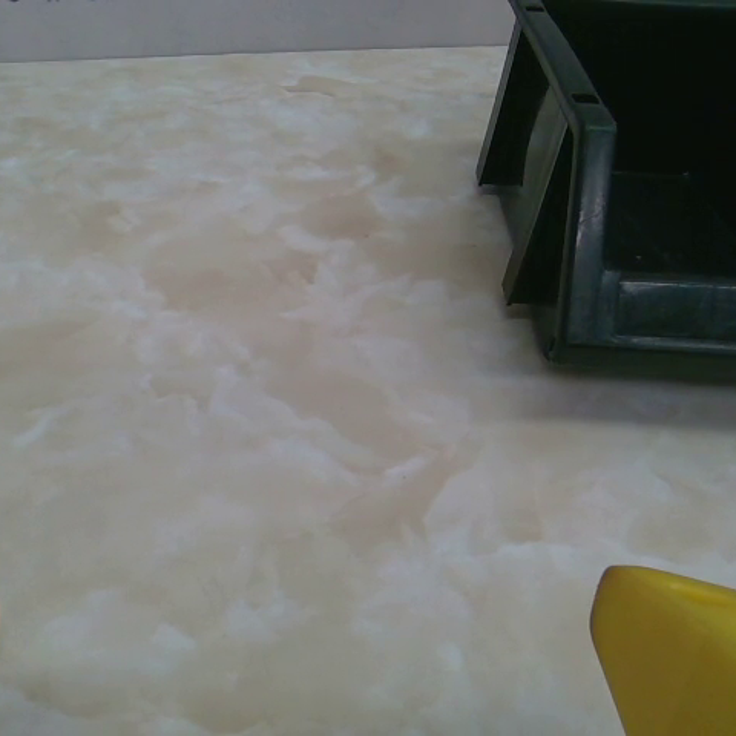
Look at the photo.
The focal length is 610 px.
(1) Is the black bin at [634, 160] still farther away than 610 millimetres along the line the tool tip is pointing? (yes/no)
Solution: No.
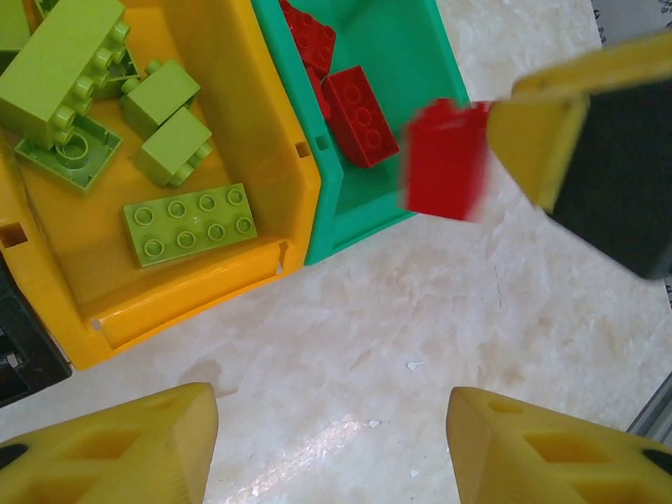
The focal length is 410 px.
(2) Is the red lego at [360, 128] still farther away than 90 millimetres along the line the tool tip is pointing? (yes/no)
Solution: Yes.
